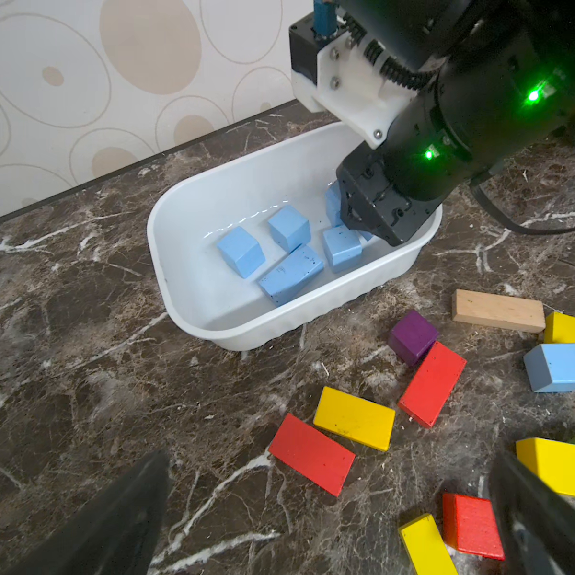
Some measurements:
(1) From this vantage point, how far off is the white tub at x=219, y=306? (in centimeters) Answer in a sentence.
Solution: Relative to the camera, the white tub at x=219, y=306 sits at a depth of 31.4 cm.
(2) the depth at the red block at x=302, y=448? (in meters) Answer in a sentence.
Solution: From where the picture was taken, the red block at x=302, y=448 is about 0.242 m away.
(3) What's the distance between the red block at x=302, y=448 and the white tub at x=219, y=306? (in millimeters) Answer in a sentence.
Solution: The direct distance between the red block at x=302, y=448 and the white tub at x=219, y=306 works out to 148 mm.
